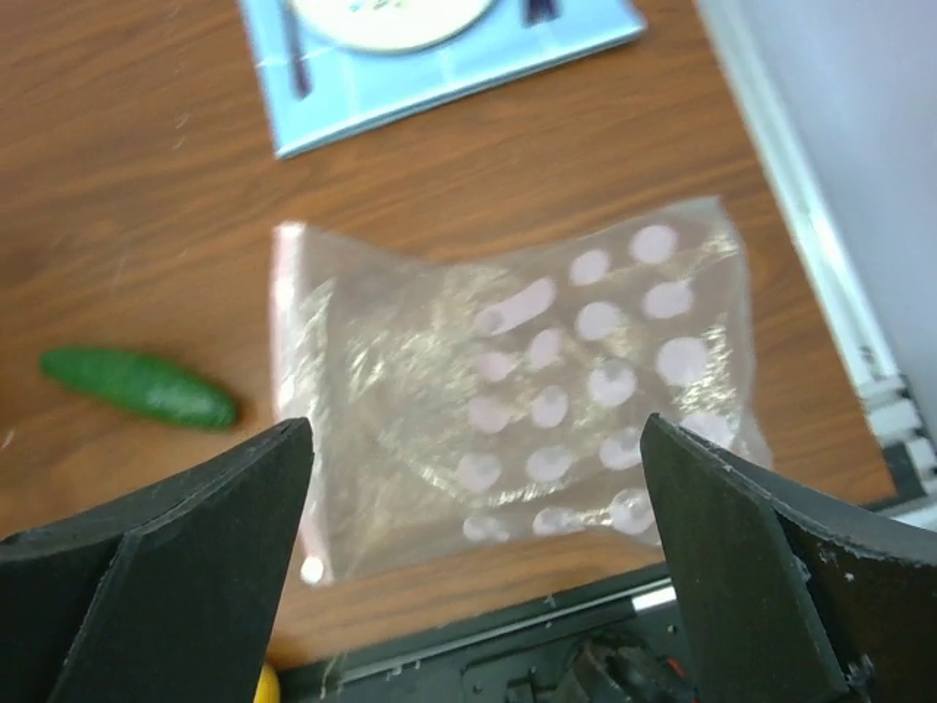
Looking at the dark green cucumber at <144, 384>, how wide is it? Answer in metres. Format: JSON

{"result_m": 0.043}

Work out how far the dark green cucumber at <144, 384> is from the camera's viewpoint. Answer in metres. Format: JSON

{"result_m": 0.419}

